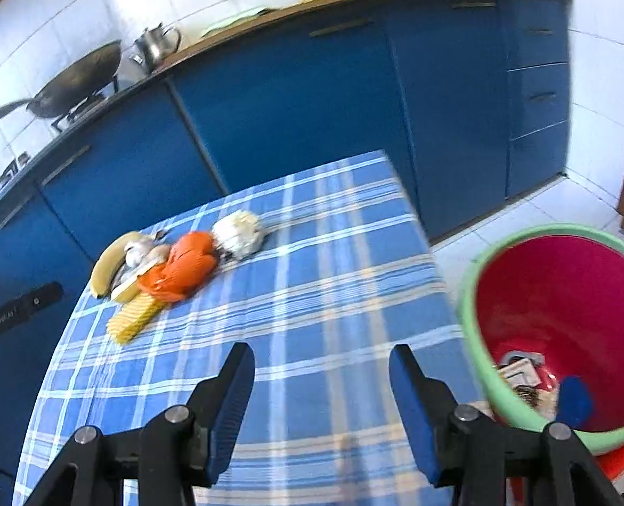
### the surface at (344, 385) further than 10 cm from cam
Yes.

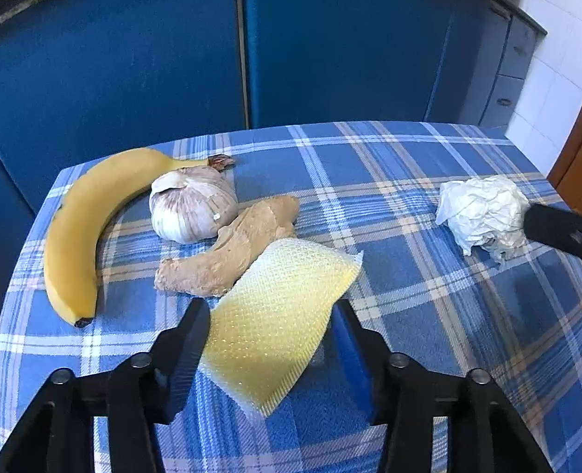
### the surface at (203, 385) further than 7 cm from cam
Yes.

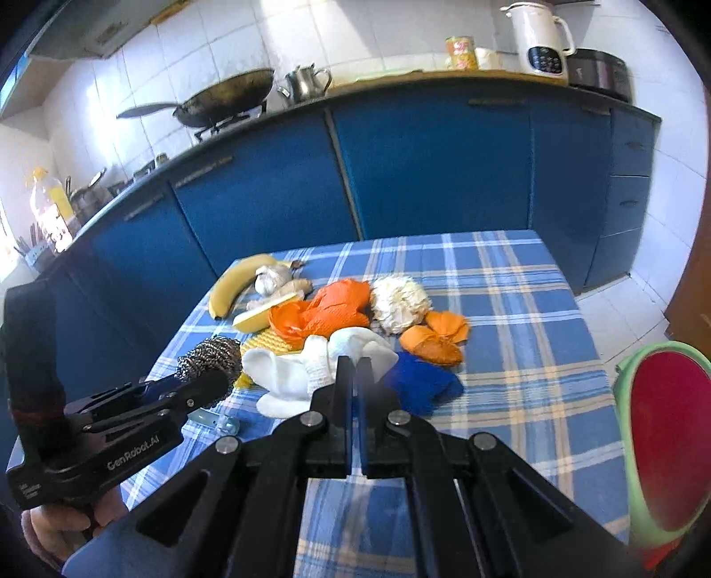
### the surface at (415, 78) further than 20 cm from cam
Yes.

